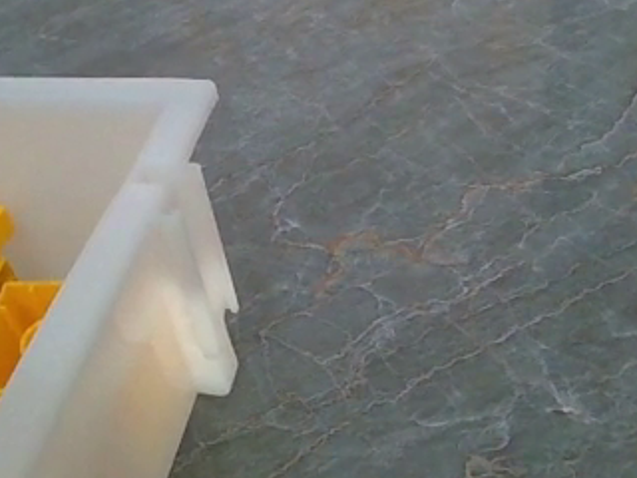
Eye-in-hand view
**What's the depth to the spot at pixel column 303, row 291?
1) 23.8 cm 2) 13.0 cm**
1)

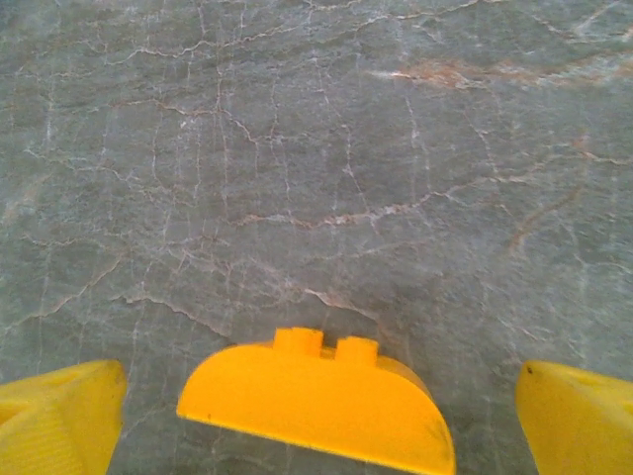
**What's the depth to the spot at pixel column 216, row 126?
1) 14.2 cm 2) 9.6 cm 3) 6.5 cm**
1)

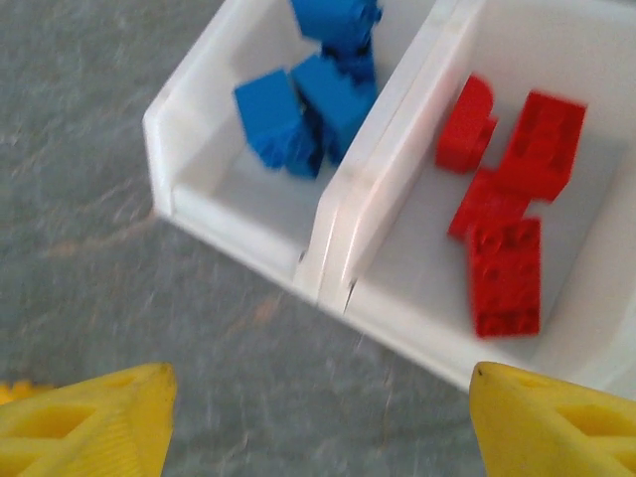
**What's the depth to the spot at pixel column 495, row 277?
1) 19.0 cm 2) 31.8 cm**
1)

